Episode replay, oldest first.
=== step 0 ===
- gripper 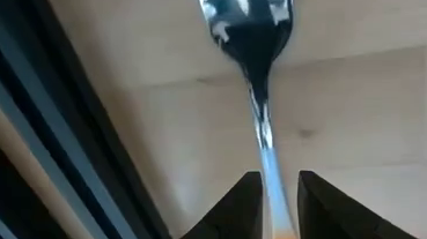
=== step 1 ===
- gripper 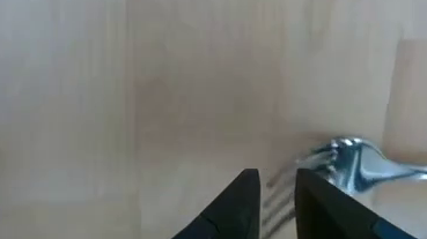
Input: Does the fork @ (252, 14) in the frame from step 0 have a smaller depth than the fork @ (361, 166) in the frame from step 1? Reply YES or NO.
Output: YES
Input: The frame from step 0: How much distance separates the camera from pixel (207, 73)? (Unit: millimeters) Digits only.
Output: 124
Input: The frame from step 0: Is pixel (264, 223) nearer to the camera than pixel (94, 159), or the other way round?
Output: pixel (94, 159)
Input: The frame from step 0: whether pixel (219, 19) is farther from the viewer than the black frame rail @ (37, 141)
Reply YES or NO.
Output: NO
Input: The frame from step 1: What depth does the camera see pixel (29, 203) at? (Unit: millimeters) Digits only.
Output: 114
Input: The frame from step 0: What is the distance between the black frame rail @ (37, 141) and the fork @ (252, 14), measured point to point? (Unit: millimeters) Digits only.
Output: 88
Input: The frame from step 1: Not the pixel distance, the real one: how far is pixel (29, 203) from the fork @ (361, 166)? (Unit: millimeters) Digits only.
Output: 116
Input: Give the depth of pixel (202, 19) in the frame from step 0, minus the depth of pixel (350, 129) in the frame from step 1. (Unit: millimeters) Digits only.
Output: -25
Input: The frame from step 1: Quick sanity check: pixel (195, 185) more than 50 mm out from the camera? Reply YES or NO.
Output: YES
